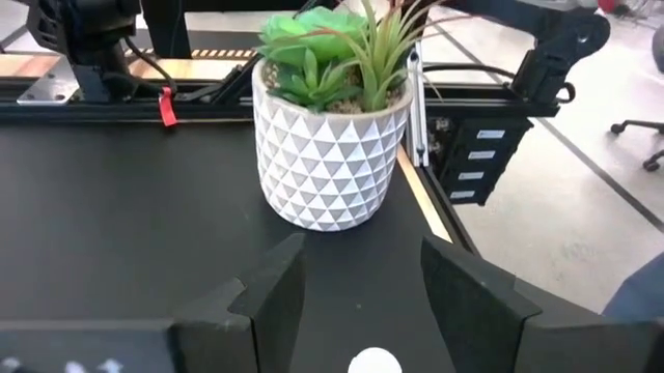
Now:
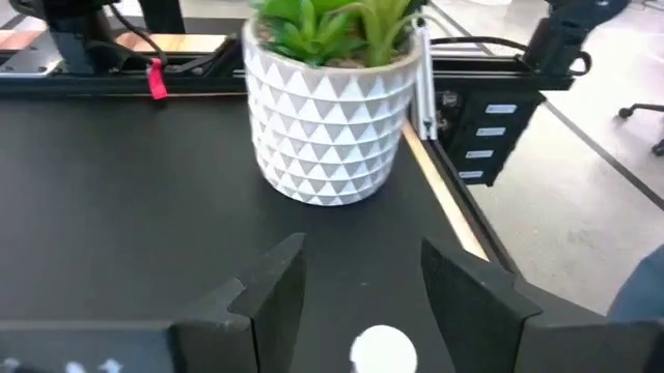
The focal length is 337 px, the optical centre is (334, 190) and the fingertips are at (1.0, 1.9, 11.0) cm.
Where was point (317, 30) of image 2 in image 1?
[319, 81]
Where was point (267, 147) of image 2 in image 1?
[271, 178]
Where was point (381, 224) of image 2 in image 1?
[376, 248]
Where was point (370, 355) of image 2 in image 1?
[368, 371]
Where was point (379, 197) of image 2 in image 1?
[374, 222]
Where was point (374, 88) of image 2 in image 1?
[369, 131]
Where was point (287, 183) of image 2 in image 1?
[289, 211]
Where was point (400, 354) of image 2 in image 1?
out of view
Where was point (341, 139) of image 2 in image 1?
[339, 174]
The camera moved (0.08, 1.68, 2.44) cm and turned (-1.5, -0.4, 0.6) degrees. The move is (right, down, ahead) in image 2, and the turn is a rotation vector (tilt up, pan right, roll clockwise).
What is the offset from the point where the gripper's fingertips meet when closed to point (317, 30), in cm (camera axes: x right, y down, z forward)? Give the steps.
Match in image 1: (319, 81)
Lens distortion: small
With the camera's turn undone = (319, 81) rotated by (1.5, 0.4, -0.6) degrees = (320, 71)
Disparity in y = 71 − 30 = 41 px
Pixels from centre = 71 − 190 = -119 px
Depth = (focal length × move down − pixels from centre × move ahead) / disparity = (337 × 1.68 − (-119) × 2.44) / 41 = (566.16 − (-290.36)) / 41 = 856.52 / 41 = 20.9 cm
Right of the camera = (x − centre x) × depth / focal length = (317 − 334) × 20.9 / 337 = -1.1 cm
Down from the camera = (y − centre y) × depth / focal length = (30 − 190) × 20.9 / 337 = -9.9 cm
Offset = (right, down, depth) − fingertips = (-1.1, -9.9, 20.9) − (1.0, 1.9, 11.0) = (-2.1, -11.8, 9.9) cm
Between the fingers? no
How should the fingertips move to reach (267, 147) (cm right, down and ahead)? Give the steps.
Match in image 1: (271, 178)
Lens distortion: small
With the camera's turn undone = (271, 178) rotated by (1.5, 0.4, -0.6) degrees = (273, 170)
Disparity in y = 170 − 147 = 23 px
Pixels from centre = 170 − 190 = -20 px
Depth = (focal length × move down − pixels from centre × move ahead) / disparity = (337 × 1.68 − (-20) × 2.44) / 23 = (566.16 − (-48.8)) / 23 = 614.96 / 23 = 26.7 cm
Right of the camera = (x − centre x) × depth / focal length = (267 − 334) × 26.7 / 337 = -5.3 cm
Down from the camera = (y − centre y) × depth / focal length = (147 − 190) × 26.7 / 337 = -3.4 cm
Offset = (right, down, depth) − fingertips = (-5.3, -3.4, 26.7) − (1.0, 1.9, 11.0) = (-6.3, -5.3, 15.7) cm
Between the fingers? no
